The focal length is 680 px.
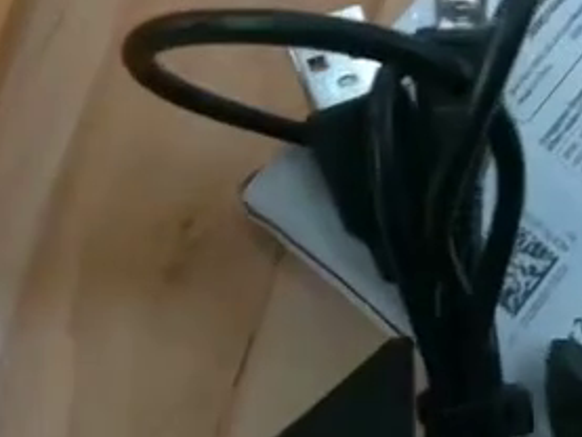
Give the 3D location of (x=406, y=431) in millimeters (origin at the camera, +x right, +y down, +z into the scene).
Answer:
(15, 27, 83)

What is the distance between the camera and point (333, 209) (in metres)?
0.11

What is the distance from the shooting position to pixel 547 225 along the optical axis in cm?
10.8

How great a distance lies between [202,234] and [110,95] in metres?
0.03

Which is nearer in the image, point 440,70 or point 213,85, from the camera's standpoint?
point 440,70

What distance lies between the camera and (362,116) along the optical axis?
9.8cm

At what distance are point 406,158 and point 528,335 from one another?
0.04 metres

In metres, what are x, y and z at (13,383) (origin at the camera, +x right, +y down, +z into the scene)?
(-0.041, 0.025, 0.112)

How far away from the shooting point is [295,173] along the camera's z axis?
0.366 ft

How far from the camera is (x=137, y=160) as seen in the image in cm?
11.9

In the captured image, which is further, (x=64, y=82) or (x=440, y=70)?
(x=64, y=82)

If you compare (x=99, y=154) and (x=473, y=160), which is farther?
(x=99, y=154)

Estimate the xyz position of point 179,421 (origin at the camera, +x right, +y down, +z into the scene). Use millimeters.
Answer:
(-17, 33, 113)

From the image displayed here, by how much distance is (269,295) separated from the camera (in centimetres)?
11.7

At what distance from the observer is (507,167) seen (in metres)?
0.10

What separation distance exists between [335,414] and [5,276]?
0.06 m

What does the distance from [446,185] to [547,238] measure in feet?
0.09

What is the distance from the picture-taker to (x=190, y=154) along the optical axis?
11.9 cm

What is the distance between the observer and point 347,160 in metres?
0.10

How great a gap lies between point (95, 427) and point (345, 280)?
0.04 metres

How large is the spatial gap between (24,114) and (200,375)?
5.0 centimetres
